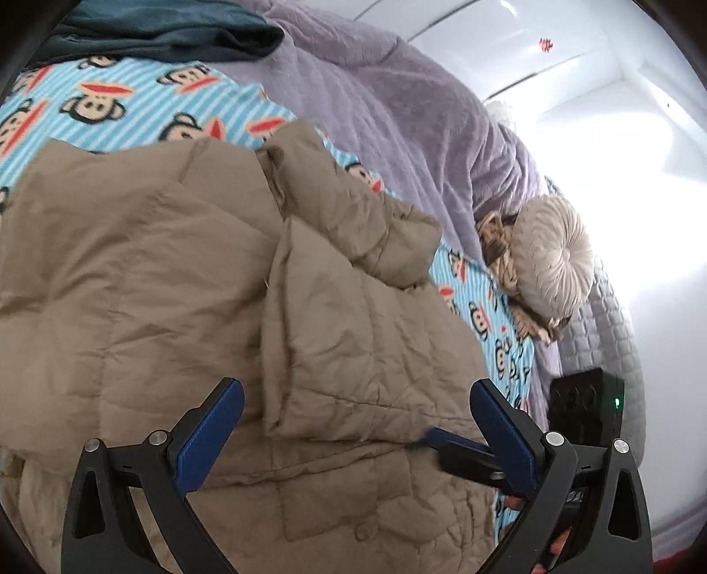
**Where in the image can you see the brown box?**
I can't spot any brown box.

**Find a round cushion and give the pixel.**
(557, 261)

**At which pixel can you see a purple blanket, and how far away, in meters?**
(398, 111), 0.578 m

**For this image, is the point at (567, 346) less than 0.5 m away from the camera? Answer yes or no.**
No.

